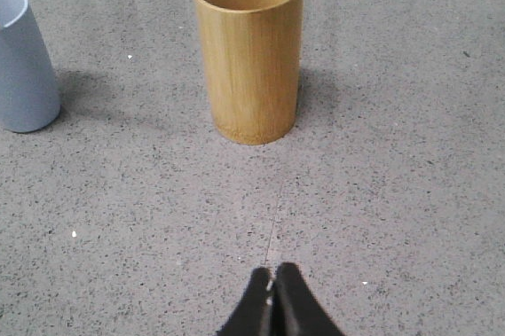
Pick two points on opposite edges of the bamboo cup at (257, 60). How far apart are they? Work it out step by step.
Real size ~ 7.6 cm
Endpoints: (203, 60), (298, 60)
Apparent size = 298 - 203 = 95 px
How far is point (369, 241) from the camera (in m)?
0.327
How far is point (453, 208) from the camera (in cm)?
34.6
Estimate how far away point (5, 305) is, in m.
0.298
